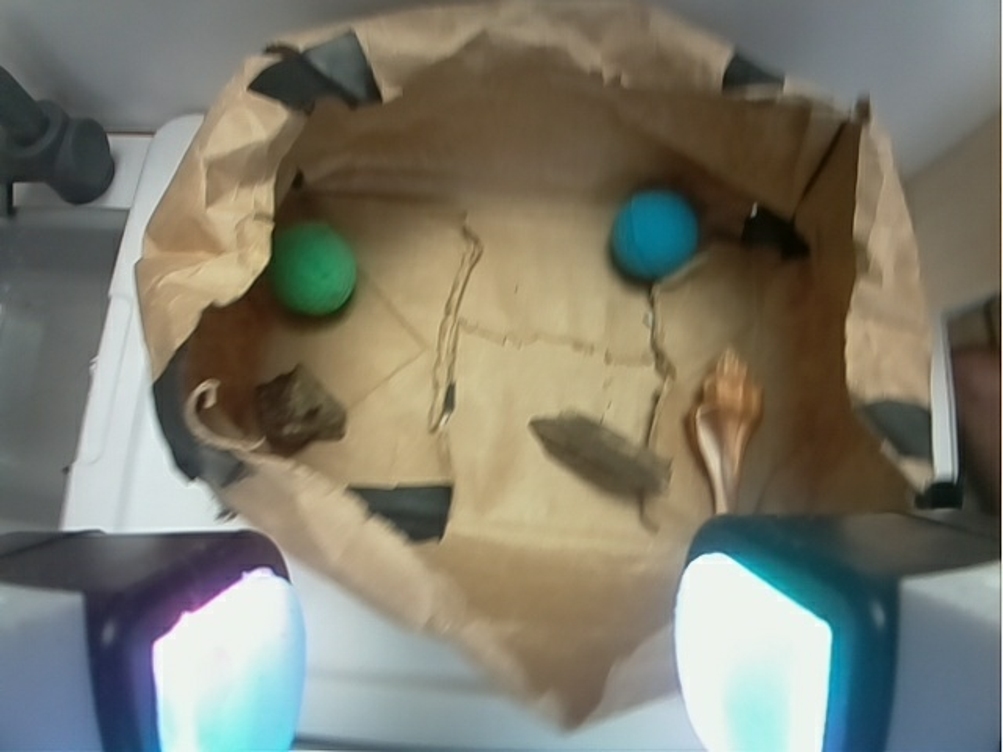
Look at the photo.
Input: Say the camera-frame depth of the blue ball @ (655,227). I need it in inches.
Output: 9.3 inches
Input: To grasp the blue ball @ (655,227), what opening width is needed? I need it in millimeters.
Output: 39 millimeters
